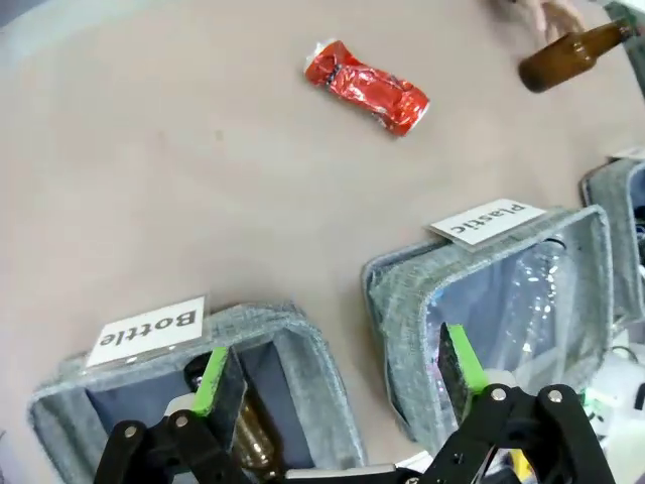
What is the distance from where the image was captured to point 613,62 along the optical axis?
50.1 cm

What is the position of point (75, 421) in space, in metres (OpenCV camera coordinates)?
(-0.250, 0.176, 0.279)

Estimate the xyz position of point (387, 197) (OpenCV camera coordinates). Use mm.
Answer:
(68, -53, 379)

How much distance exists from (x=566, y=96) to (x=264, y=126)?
469 mm

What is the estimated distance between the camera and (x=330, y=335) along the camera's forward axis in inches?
14.34

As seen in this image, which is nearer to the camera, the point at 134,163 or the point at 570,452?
the point at 570,452

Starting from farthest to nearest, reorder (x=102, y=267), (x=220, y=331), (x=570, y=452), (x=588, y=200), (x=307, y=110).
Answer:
(x=588, y=200)
(x=307, y=110)
(x=102, y=267)
(x=220, y=331)
(x=570, y=452)

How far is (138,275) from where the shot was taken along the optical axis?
0.321 metres

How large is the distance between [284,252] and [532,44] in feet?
1.603

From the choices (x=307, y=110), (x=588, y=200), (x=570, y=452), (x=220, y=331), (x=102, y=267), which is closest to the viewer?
(x=570, y=452)

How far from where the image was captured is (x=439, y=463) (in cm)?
7.2

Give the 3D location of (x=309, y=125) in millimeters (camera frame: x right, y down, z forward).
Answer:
(-13, -125, 360)

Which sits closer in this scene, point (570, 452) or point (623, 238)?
point (570, 452)

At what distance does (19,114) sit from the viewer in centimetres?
28.6

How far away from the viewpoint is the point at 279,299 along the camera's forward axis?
353mm

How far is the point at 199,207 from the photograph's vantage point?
33.5cm

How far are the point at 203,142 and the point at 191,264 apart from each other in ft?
0.391

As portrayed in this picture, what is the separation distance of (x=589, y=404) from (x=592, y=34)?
72.0 cm

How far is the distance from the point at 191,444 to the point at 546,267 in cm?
45.6

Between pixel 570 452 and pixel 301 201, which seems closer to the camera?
pixel 570 452

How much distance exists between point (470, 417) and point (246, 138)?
32.3cm

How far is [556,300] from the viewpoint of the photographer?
0.411m

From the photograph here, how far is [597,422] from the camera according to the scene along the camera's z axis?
1.971 ft
